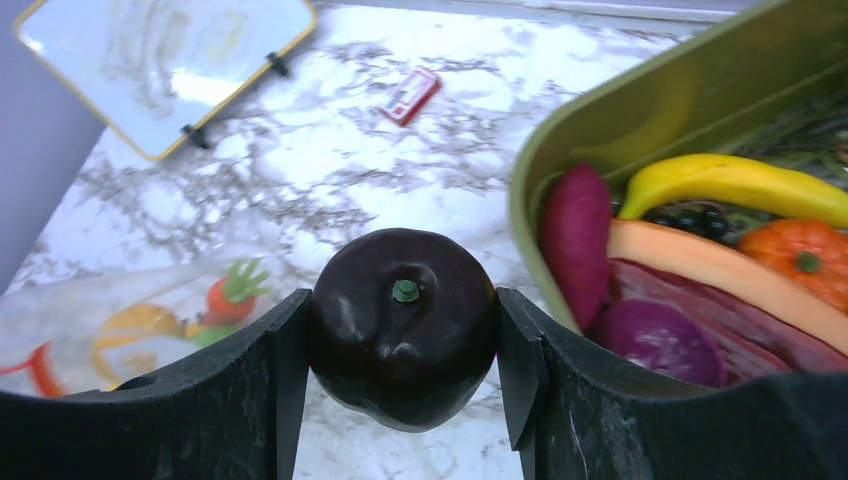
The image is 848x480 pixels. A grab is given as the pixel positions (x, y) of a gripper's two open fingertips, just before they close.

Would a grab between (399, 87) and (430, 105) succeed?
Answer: Yes

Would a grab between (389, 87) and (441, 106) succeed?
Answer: Yes

